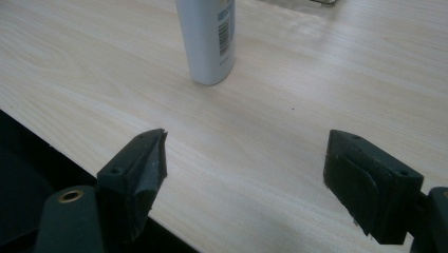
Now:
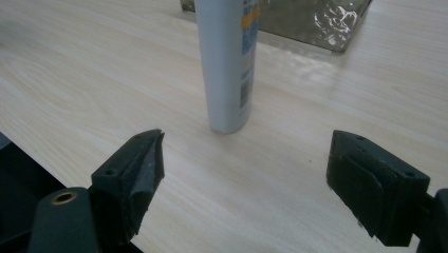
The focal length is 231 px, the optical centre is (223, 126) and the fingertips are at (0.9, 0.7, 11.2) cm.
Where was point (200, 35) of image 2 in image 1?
out of view
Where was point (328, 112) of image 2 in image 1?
[315, 63]
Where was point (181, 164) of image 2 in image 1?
[162, 116]
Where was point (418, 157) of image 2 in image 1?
[403, 103]
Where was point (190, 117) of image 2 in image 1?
[171, 71]
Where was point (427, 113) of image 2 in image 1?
[415, 61]
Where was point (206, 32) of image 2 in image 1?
out of view
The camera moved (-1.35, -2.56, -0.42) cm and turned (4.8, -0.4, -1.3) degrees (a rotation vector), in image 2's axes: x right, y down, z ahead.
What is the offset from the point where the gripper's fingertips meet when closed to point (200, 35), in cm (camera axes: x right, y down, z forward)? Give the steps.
In image 1: out of view, so can't triangulate
Estimated depth ≈ 14.4 cm
Right of the camera = (x − centre x) × depth / focal length = (200 − 223) × 14.4 / 231 = -1.4 cm
Down from the camera = (y − centre y) × depth / focal length = (35 − 126) × 14.4 / 231 = -5.7 cm
From the fingertips = (right, down, depth) − fingertips = (-1.4, -5.7, 14.4) − (0.9, 0.7, 11.2) = (-2.3, -6.4, 3.2) cm
Between the fingers? no
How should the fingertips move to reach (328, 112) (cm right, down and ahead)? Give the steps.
In image 1: (315, 63)
Lens distortion: small
With the camera's turn undone = (315, 63) rotated by (-4.8, 0.4, 1.3) degrees = (316, 85)
Shift in y = 85 − 112 = -27 px
Pixels from centre = 85 − 126 = -41 px
Depth = (focal length × move down − pixels from centre × move ahead) / shift = (231 × (-2.56) − (-41) × (-0.42)) / (-27) = (-591.36 − 17.22) / (-27) = -608.58 / (-27) = 22.5 cm
Right of the camera = (x − centre x) × depth / focal length = (328 − 223) × 22.5 / 231 = 10.2 cm
Down from the camera = (y − centre y) × depth / focal length = (112 − 126) × 22.5 / 231 = -1.4 cm
From the fingertips = (right, down, depth) − fingertips = (10.2, -1.4, 22.5) − (0.9, 0.7, 11.2) = (9.3, -2.1, 11.3) cm
Between the fingers? no
